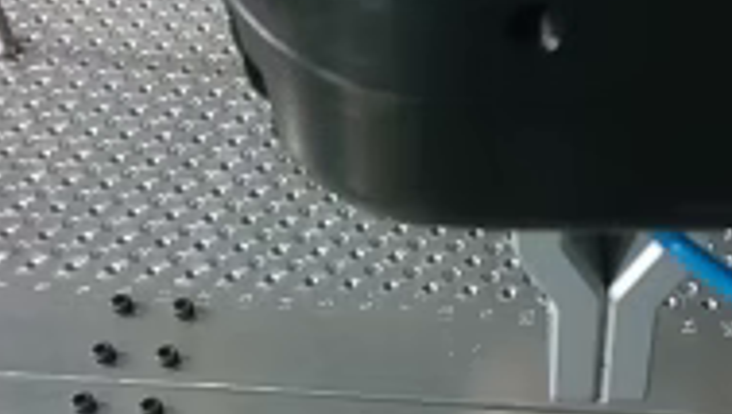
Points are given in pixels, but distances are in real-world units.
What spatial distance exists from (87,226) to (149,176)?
1.80 inches

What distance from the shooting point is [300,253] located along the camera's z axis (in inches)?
24.06

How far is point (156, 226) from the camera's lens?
2.074ft

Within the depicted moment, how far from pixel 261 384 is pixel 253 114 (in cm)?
19.5

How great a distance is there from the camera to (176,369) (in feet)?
1.845

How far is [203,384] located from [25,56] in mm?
284

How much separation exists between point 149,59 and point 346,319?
241 mm

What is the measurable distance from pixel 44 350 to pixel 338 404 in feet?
0.475

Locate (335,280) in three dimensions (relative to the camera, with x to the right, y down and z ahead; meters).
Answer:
(-0.016, 0.037, 0.596)

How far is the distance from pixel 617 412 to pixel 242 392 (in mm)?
174

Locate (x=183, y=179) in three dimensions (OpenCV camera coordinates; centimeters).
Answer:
(-9.7, -1.4, 65.7)

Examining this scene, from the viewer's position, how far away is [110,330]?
1.911 ft

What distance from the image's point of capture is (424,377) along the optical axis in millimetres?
549

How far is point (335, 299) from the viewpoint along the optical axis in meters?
0.588

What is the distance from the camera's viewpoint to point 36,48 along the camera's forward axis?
74.8cm

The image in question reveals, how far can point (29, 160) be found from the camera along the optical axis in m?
0.677

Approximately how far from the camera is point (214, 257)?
61.4cm

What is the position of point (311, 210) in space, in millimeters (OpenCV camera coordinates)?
(-28, 2, 634)
